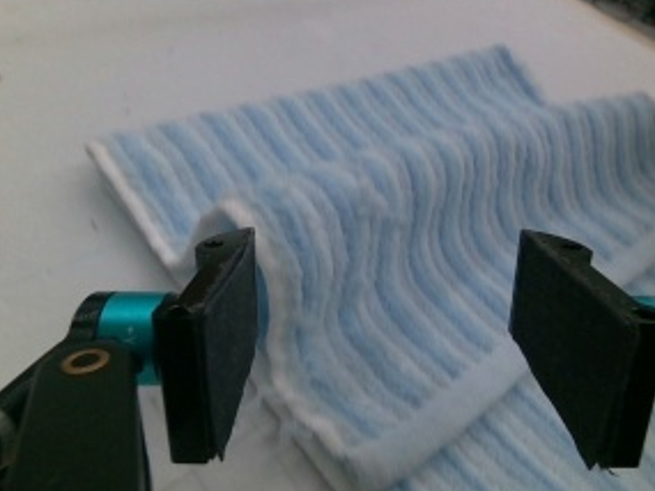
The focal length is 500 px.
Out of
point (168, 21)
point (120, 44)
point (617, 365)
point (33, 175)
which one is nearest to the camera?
point (617, 365)

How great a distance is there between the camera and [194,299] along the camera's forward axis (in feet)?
0.242

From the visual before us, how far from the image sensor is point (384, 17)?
36.0 centimetres

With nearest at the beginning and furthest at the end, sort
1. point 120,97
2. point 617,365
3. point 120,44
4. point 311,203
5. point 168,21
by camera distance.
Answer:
1. point 617,365
2. point 311,203
3. point 120,97
4. point 120,44
5. point 168,21

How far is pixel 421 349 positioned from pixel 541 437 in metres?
0.045

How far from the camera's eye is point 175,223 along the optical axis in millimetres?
176

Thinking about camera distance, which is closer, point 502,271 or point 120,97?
point 502,271

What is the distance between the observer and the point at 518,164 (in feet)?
0.694

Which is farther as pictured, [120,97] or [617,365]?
[120,97]

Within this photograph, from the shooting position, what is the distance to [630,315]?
0.225 ft

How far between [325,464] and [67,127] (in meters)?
0.169

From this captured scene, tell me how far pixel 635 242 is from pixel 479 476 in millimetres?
151

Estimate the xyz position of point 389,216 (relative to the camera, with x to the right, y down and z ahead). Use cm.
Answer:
(2.2, -1.0, 17.6)

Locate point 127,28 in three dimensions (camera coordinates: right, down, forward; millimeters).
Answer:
(-109, -119, 271)

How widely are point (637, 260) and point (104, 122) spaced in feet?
0.807

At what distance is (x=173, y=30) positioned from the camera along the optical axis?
0.916 ft

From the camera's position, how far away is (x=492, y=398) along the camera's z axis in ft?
0.523

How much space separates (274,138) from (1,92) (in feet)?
0.390

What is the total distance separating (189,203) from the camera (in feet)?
0.597

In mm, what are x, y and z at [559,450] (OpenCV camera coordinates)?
(72, 64, 153)

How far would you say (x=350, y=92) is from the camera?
0.246 metres
